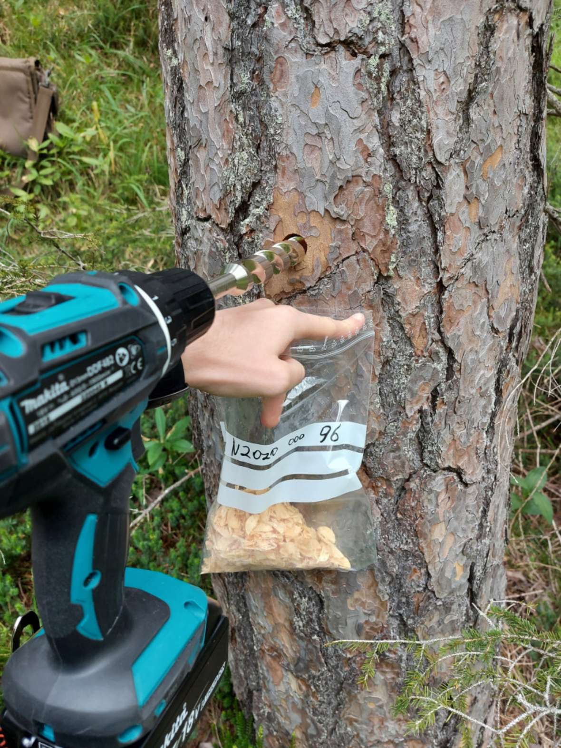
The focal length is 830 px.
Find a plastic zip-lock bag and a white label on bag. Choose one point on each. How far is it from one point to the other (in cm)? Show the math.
Plastic zip-lock bag: at (298, 469), depth: about 53.0 cm
White label on bag: at (292, 466), depth: about 52.9 cm
Gap in the image plane: about 0.5 cm
Depth gap = 53.0 - 52.9 = 0.1 cm
Straight-line distance = sqrt(gap in the image plane^2 + depth gap^2) = sqrt(0.5^2 + 0.1^2) = 0.5 cm
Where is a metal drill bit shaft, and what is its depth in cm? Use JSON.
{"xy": [257, 267], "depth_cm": 45.6}
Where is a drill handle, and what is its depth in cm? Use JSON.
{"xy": [87, 543], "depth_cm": 40.6}
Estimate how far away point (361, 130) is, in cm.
45.1
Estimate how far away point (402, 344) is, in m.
0.498
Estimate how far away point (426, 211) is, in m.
0.467
